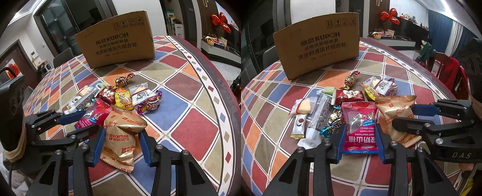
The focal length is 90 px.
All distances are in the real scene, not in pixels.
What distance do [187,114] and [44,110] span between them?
45.2 cm

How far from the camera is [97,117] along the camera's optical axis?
0.143 m

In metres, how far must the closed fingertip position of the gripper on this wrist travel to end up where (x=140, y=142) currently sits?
0.035

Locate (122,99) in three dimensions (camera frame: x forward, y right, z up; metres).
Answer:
(0.159, 0.001, 0.007)

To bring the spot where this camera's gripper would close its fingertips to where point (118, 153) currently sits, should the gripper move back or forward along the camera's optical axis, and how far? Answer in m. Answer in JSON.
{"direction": "back", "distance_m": 0.030}

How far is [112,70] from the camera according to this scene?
0.272m

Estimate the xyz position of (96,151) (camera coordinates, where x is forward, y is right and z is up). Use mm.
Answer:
(74, -23, -43)

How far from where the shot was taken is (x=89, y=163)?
61 millimetres

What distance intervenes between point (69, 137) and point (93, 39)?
10.45 inches

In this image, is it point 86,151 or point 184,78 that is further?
point 184,78

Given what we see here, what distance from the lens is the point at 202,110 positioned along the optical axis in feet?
0.378

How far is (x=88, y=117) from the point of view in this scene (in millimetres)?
148

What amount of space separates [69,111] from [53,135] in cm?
8.7

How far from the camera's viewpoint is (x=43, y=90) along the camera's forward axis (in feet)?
1.512

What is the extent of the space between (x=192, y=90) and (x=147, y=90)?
0.097 meters

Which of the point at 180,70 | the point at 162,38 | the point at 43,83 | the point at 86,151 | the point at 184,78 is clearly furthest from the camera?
the point at 43,83

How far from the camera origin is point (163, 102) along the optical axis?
151 millimetres

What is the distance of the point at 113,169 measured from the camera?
4.23 inches

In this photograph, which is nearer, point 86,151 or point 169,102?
point 86,151

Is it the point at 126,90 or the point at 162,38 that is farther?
the point at 162,38

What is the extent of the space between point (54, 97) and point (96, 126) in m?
0.294

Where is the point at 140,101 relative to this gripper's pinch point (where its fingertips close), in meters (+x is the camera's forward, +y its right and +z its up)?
(0.022, 0.029, 0.041)

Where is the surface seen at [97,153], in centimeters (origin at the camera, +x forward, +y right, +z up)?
(7.5, -2.3, -4.5)

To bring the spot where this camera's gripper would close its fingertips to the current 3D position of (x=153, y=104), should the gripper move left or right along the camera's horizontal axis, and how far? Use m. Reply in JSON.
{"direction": "right", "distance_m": 0.049}

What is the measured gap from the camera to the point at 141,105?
14.5 cm

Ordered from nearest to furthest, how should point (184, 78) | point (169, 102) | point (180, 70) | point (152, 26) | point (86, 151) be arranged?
1. point (86, 151)
2. point (169, 102)
3. point (184, 78)
4. point (180, 70)
5. point (152, 26)

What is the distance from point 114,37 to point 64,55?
883 millimetres
